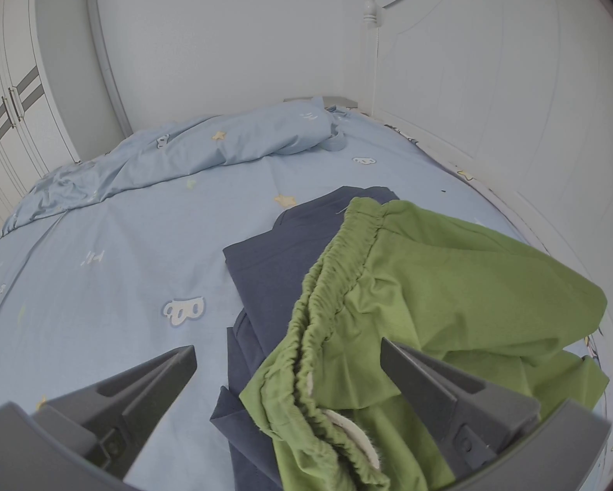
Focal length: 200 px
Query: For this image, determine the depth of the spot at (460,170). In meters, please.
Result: Around 0.386 meters.
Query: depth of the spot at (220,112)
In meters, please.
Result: Around 1.116 meters.
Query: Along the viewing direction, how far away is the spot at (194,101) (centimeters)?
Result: Around 102.2 centimeters.
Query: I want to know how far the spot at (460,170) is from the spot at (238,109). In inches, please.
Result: Around 51.2 inches.
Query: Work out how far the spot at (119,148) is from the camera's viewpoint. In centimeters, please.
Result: Around 45.0 centimeters.
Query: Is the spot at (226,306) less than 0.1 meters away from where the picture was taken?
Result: No.
